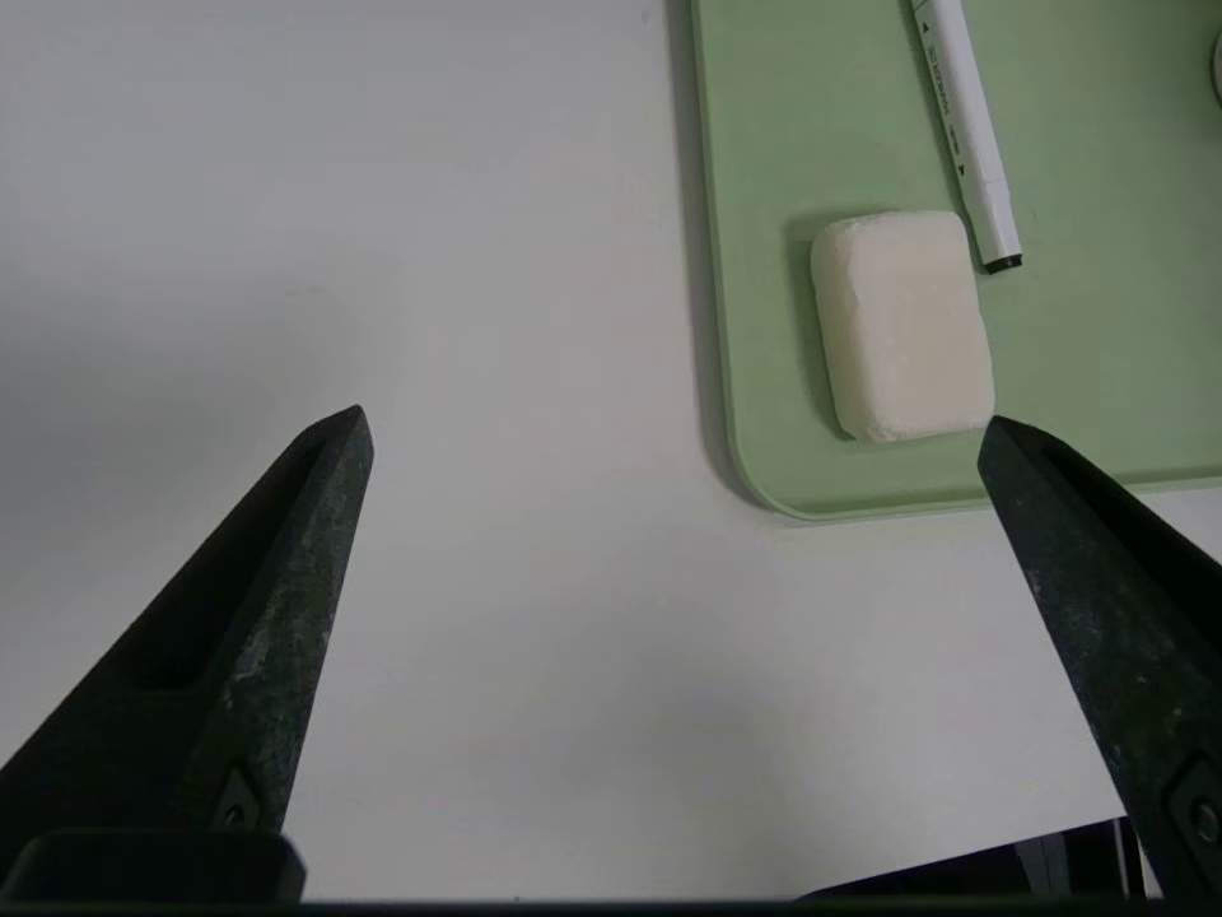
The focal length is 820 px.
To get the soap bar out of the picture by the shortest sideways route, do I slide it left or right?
right

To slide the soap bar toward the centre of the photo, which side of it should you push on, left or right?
right

